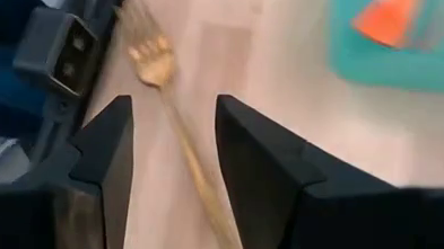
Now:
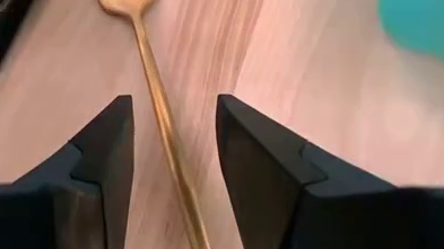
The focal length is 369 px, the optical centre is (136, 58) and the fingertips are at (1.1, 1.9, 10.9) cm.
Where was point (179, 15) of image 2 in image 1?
[192, 80]
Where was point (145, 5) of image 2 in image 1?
[168, 76]
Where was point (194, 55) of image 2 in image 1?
[204, 105]
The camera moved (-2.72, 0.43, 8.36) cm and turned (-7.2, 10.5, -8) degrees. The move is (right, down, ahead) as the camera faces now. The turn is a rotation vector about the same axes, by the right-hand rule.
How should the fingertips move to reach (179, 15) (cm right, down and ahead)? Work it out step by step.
In image 1: (192, 80)
Lens distortion: small
With the camera's turn undone = (192, 80) rotated by (7.2, -10.5, 8) degrees = (124, 36)
Disparity in x = 124 - 179 = -55 px
Pixels from centre = 124 - 136 = -12 px
Depth = (focal length · move right - pixels from centre · move ahead) / disparity = (369 · (-2.72) - (-12) · 8.36) / (-55) = (-1003.68 - (-100.32)) / (-55) = -903.36 / (-55) = 16.4 cm
Right of the camera = (x - centre x) · depth / focal length = (179 - 136) · 16.4 / 369 = 1.9 cm
Down from the camera = (y - centre y) · depth / focal length = (15 - 58) · 16.4 / 369 = -1.9 cm
Offset = (right, down, depth) - fingertips = (1.9, -1.9, 16.4) - (1.1, 1.9, 10.9) = (0.8, -3.8, 5.5) cm
Between the fingers? no
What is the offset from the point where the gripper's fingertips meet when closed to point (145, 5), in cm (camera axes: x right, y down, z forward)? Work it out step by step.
In image 1: (168, 76)
Lens distortion: small
With the camera's turn undone = (168, 76) rotated by (7.2, -10.5, 8) degrees = (101, 29)
Disparity in x = 101 - 145 = -44 px
Pixels from centre = 101 - 136 = -35 px
Depth = (focal length · move right - pixels from centre · move ahead) / disparity = (369 · (-2.72) - (-35) · 8.36) / (-44) = (-1003.68 - (-292.6)) / (-44) = -711.08 / (-44) = 16.2 cm
Right of the camera = (x - centre x) · depth / focal length = (145 - 136) · 16.2 / 369 = 0.4 cm
Down from the camera = (y - centre y) · depth / focal length = (5 - 58) · 16.2 / 369 = -2.3 cm
Offset = (right, down, depth) - fingertips = (0.4, -2.3, 16.2) - (1.1, 1.9, 10.9) = (-0.7, -4.2, 5.3) cm
Between the fingers? no
